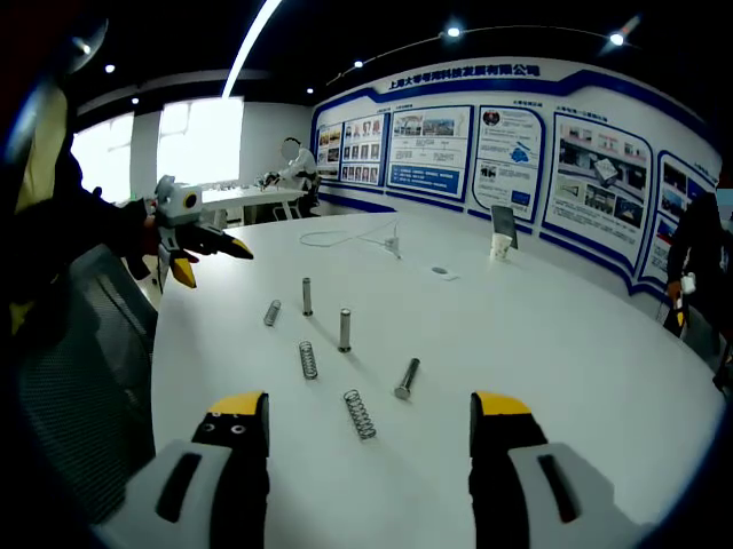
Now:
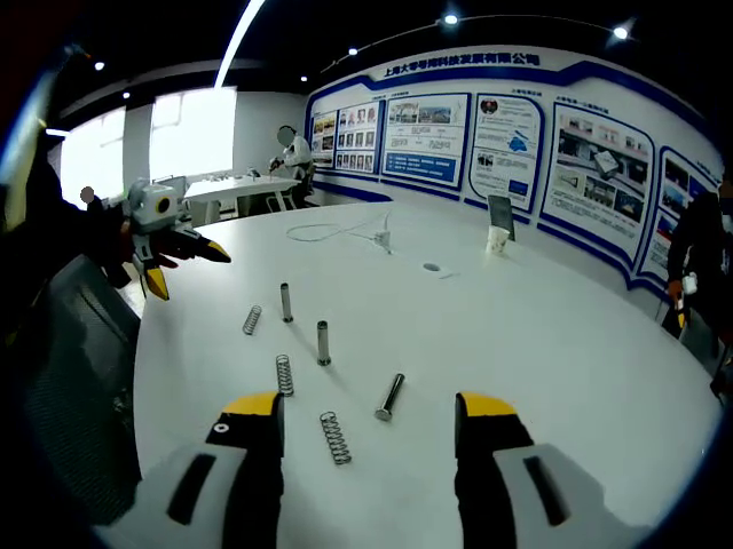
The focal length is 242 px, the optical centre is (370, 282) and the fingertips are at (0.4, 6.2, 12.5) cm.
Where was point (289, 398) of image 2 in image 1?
[312, 381]
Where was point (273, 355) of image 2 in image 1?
[295, 342]
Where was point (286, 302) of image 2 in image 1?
[307, 296]
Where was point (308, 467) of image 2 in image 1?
[331, 444]
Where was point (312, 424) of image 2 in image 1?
[336, 403]
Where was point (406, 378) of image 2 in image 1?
[420, 363]
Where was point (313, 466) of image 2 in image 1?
[336, 442]
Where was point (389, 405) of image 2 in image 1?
[408, 384]
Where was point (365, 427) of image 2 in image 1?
[385, 406]
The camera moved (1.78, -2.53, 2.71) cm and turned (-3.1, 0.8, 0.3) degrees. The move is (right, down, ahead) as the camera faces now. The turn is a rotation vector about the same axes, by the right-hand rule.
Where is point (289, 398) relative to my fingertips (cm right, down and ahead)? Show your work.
Match in image 1: (312, 381)
Lens distortion: too large to triangulate
Estimated depth ≈ 21.8 cm
Right of the camera ≈ -8.4 cm
Down from the camera ≈ 12.0 cm
Offset = (right, down, depth) - fingertips = (-8.4, 12.0, 21.8) - (0.4, 6.2, 12.5) = (-8.8, 5.8, 9.3) cm
Between the fingers? no
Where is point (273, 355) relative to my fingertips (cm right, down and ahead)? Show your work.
Match in image 1: (295, 342)
Lens distortion: too large to triangulate
Estimated depth ≈ 27.0 cm
Right of the camera ≈ -12.0 cm
Down from the camera ≈ 8.9 cm
Offset = (right, down, depth) - fingertips = (-12.0, 8.9, 27.0) - (0.4, 6.2, 12.5) = (-12.4, 2.7, 14.5) cm
Between the fingers? no
